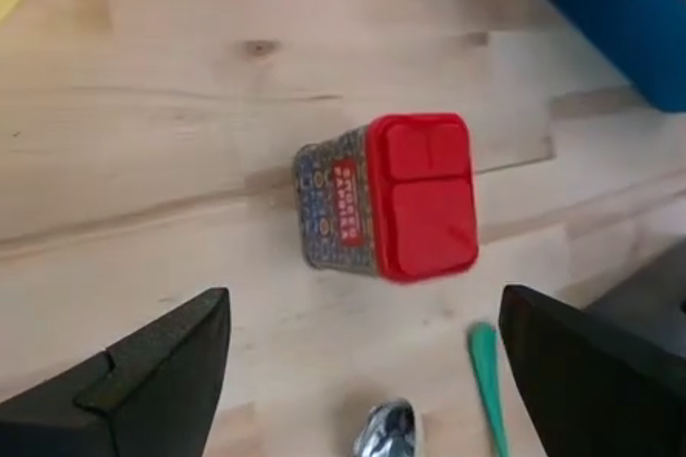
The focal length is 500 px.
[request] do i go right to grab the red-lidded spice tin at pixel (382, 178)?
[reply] Yes
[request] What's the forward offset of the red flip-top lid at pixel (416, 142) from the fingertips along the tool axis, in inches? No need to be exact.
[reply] 4 inches
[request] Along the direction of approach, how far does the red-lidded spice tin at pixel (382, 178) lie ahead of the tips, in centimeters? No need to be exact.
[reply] 9 centimeters
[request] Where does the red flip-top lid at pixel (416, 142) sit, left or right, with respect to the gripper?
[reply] Right
